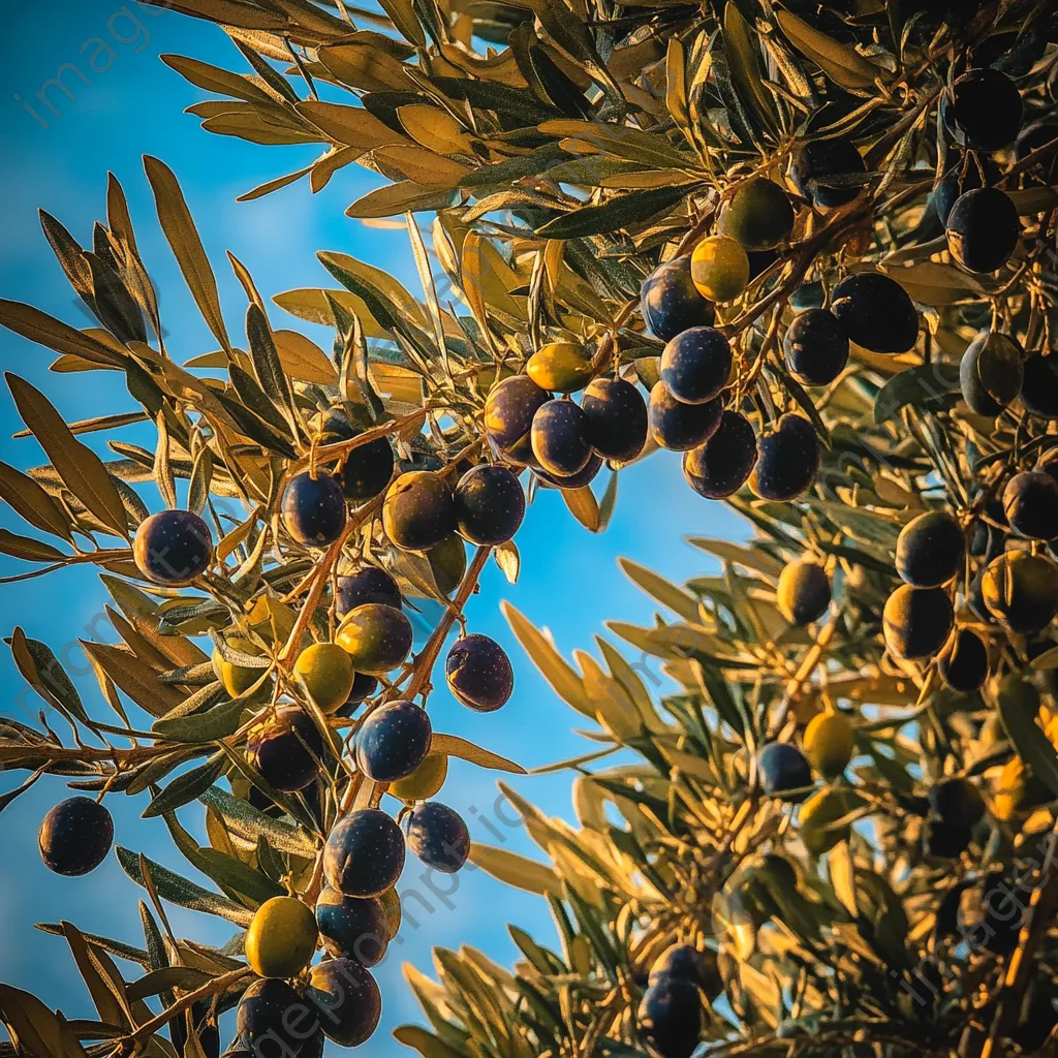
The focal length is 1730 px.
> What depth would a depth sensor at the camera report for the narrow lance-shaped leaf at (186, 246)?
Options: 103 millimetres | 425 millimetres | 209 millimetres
425 millimetres
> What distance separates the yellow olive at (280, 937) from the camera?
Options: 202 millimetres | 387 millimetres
387 millimetres
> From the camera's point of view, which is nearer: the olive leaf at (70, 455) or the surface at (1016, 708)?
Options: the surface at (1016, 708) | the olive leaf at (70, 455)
the olive leaf at (70, 455)
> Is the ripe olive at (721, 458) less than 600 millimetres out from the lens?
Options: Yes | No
Yes
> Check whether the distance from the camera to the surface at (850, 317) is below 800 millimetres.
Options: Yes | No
Yes
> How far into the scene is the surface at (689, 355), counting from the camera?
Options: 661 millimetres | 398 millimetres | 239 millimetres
398 millimetres
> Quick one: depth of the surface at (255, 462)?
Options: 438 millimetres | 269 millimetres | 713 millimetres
438 millimetres
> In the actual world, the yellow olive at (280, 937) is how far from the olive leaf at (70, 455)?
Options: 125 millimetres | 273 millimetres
125 millimetres
